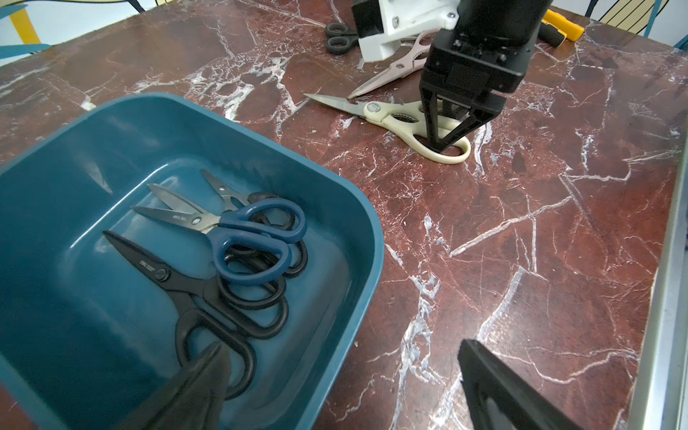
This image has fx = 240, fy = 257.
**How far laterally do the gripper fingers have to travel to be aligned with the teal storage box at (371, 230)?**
1.7 centimetres right

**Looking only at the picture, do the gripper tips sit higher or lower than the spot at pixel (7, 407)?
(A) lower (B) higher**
(B)

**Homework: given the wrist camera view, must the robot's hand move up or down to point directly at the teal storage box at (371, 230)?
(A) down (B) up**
(B)

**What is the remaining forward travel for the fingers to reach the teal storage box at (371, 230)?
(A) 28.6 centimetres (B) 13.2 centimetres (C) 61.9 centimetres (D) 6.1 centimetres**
(D)

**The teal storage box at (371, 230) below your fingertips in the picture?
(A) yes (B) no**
(B)

